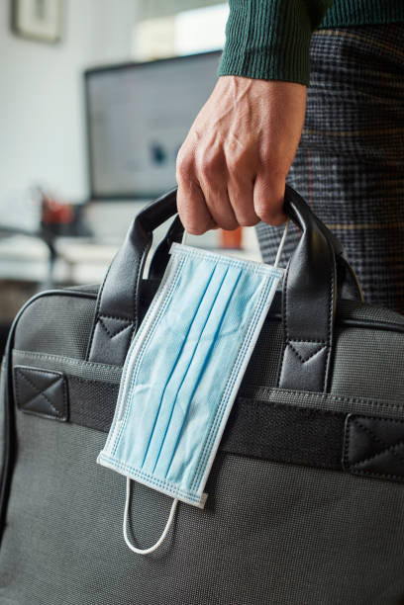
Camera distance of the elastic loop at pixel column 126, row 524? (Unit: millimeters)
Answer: 739 mm
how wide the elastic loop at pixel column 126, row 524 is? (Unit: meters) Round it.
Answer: 0.04 m
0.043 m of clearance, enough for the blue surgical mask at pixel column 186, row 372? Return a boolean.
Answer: false
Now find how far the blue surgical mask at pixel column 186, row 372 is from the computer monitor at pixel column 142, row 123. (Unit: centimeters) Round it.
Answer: 132 cm
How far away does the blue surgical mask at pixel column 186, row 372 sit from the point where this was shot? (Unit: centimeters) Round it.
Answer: 73 cm
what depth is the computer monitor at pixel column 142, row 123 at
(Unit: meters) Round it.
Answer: 1.97 m
